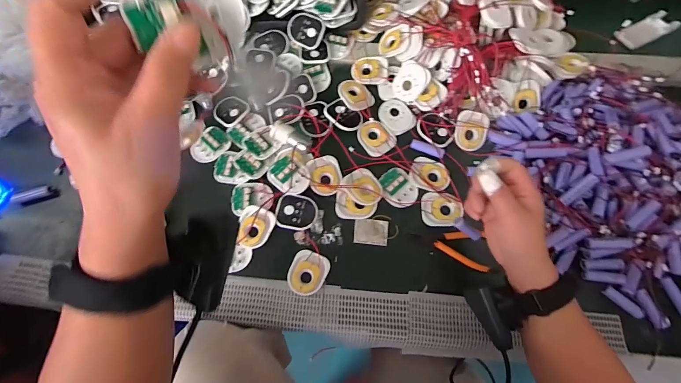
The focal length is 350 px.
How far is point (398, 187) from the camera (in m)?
0.505
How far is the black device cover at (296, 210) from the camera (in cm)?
49.3
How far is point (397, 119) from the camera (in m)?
0.544
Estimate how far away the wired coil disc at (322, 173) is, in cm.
51.2
